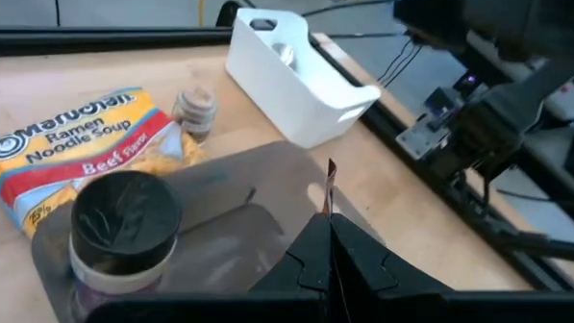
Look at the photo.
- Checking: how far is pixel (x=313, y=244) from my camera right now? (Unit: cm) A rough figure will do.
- It's 8 centimeters away.
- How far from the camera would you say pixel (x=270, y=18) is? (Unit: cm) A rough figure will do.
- About 46 centimeters.
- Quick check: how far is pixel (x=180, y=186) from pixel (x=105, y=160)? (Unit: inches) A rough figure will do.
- ~2 inches
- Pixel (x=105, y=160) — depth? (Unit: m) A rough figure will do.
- It's roughly 0.22 meters from the lens.
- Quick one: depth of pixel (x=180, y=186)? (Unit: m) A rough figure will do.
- Maybe 0.23 meters.
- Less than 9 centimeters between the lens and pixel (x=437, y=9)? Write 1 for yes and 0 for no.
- 0
